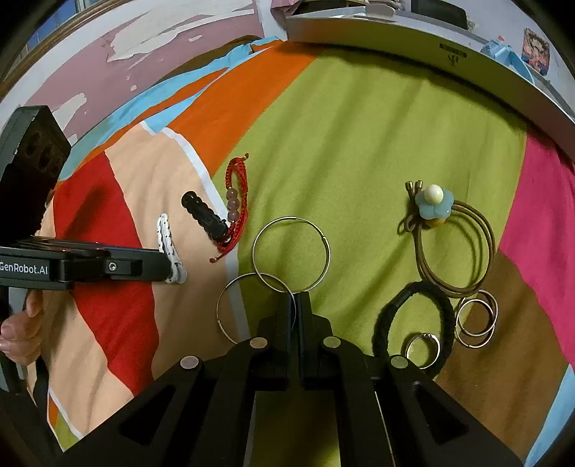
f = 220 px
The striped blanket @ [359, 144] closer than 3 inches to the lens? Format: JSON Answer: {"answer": false}
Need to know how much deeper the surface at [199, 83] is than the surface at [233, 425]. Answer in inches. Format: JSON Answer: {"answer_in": 20.0}
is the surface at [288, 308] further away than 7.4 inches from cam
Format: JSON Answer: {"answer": false}
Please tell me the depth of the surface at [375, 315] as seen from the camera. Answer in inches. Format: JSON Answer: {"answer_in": 4.0}
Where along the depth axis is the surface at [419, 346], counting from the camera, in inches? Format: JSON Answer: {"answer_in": 3.6}
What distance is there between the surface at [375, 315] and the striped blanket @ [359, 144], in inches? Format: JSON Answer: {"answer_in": 4.3}
